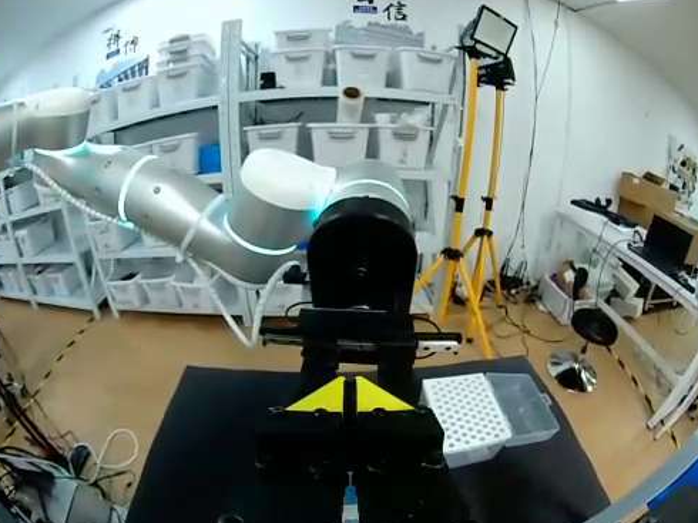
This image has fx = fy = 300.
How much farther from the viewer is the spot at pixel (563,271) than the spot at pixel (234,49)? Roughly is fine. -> 0.6 metres
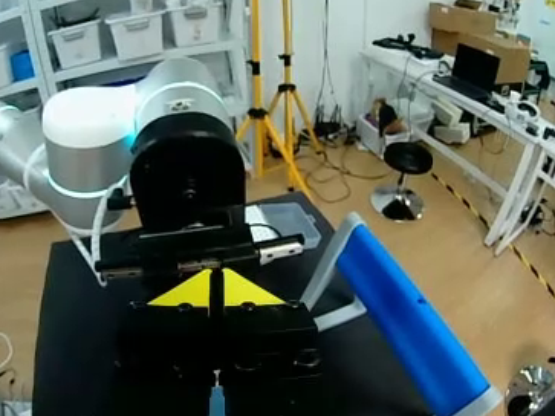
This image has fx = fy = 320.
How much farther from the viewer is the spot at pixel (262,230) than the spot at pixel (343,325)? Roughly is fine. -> 0.1 metres
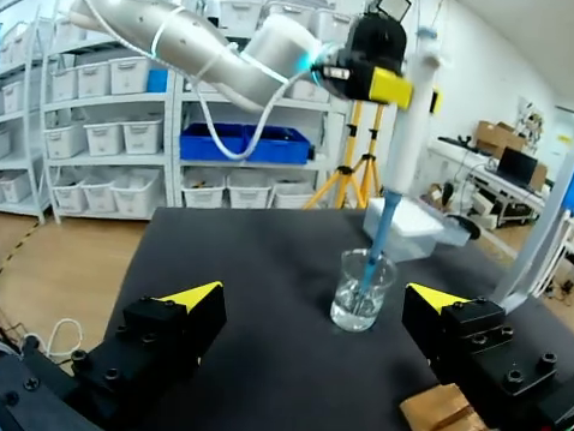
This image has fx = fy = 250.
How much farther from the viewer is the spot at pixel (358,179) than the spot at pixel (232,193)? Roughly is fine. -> 0.6 metres
